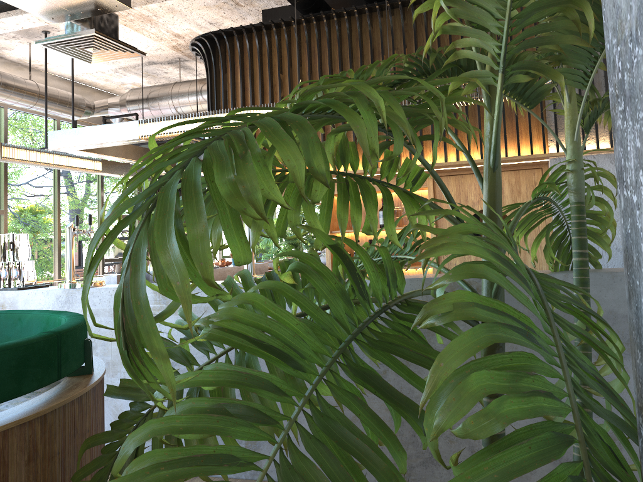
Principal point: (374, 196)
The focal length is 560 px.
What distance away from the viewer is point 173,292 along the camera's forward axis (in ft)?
2.85

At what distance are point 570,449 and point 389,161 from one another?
198 cm

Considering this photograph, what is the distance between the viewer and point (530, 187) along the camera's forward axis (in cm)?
503

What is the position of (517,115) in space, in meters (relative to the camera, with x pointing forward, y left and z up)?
(4.58, -1.17, 0.66)

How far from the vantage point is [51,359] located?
6.14ft

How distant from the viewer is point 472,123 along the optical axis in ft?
15.6

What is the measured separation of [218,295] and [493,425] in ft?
1.65

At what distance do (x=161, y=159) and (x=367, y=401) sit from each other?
2.53 meters

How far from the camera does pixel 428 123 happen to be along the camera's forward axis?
62.7 inches

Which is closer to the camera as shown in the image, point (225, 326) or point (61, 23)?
point (225, 326)

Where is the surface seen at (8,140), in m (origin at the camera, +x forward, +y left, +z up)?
(8.49, 5.58, 0.85)

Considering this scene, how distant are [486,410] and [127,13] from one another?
24.8 feet

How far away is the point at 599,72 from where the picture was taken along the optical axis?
4466mm

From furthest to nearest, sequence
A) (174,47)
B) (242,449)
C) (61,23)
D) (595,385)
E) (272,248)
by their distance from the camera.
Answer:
(272,248) > (174,47) > (61,23) > (242,449) > (595,385)

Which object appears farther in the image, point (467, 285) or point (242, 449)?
point (467, 285)

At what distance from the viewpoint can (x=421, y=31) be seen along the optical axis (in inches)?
194

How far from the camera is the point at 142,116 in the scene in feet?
28.9

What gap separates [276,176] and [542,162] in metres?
3.57

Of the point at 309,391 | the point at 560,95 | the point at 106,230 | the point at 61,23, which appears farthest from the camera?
the point at 61,23

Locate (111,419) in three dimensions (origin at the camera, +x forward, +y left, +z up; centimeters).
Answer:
(373, 176, -150)

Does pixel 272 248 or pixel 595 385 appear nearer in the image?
pixel 595 385

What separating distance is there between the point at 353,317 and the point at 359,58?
3938mm

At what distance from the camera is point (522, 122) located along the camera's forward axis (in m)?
4.63
